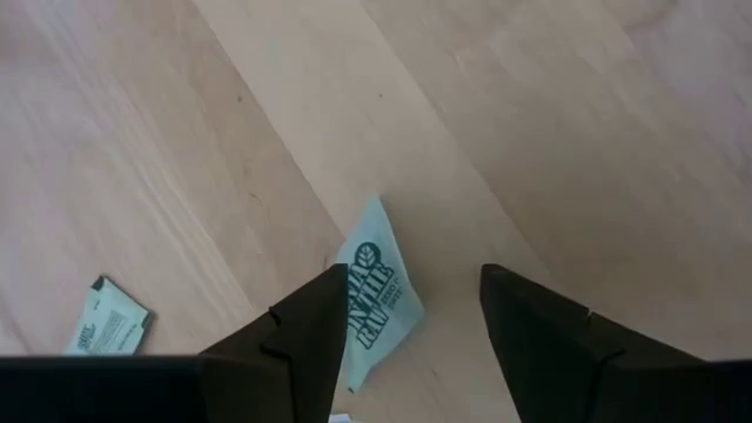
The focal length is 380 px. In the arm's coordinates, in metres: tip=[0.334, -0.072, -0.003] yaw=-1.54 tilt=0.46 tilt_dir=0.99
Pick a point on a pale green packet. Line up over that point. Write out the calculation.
Pale green packet: at (384, 307)
Spot straight below the gripper: (415, 276)
Offset right in the picture ~ -0.008 m
Offset up in the picture ~ -0.010 m
Picture right, in the arm's axes = (cos(yaw), sin(yaw)) = (cos(-1.54), sin(-1.54)) = (0.031, -1.000)
Picture up, in the arm's axes = (-sin(yaw), cos(yaw)) = (1.000, 0.031)
Move = offset right * picture right + offset up * picture up = -0.008 * (0.031, -1.000) + (-0.010) * (1.000, 0.031) = (-0.010, 0.008) m
Goal = tip + move = (0.334, -0.072) + (-0.010, 0.008) = (0.324, -0.064) m
Distance to move = sqrt((-0.010)**2 + 0.008**2) = 0.013 m
Already lined up (within 0.02 m)? 0.013 < 0.02, so yes
